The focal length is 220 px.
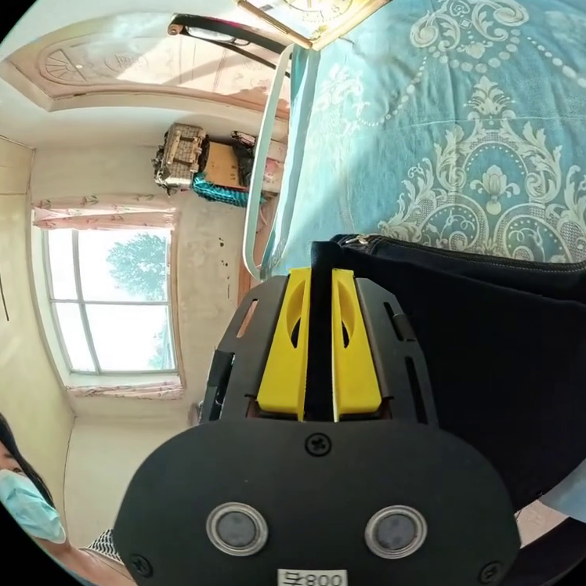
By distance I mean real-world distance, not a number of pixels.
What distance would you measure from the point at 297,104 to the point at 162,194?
2.670 metres

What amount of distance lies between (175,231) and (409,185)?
3.237 m

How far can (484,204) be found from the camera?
213 millimetres

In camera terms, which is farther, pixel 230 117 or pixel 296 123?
pixel 230 117

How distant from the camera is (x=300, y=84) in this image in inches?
25.13

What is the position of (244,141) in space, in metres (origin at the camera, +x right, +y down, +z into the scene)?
(-0.578, -1.623, 2.032)

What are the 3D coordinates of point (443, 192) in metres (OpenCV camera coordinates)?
(0.232, -0.155, 0.267)

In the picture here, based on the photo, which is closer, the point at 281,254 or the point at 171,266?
the point at 281,254

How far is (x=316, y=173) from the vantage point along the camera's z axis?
58.4 centimetres

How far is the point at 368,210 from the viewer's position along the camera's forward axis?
41.7 cm

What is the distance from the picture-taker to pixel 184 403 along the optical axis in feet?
12.286

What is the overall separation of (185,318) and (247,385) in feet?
12.337

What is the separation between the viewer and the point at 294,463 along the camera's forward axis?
4.5 centimetres

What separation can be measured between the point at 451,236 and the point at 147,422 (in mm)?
5123

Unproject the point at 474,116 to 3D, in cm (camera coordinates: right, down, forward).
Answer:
(26.9, -26.7, 18.8)

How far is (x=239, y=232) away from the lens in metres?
3.207

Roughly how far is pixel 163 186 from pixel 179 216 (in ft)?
2.256

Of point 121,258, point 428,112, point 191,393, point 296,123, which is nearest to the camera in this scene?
point 428,112

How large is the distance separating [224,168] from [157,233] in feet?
4.844

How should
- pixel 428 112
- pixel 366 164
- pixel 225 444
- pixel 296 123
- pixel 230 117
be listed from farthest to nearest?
pixel 230 117
pixel 296 123
pixel 366 164
pixel 428 112
pixel 225 444

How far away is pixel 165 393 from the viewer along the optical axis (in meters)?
3.496

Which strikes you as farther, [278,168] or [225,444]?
[278,168]

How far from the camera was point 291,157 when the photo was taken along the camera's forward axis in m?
0.714
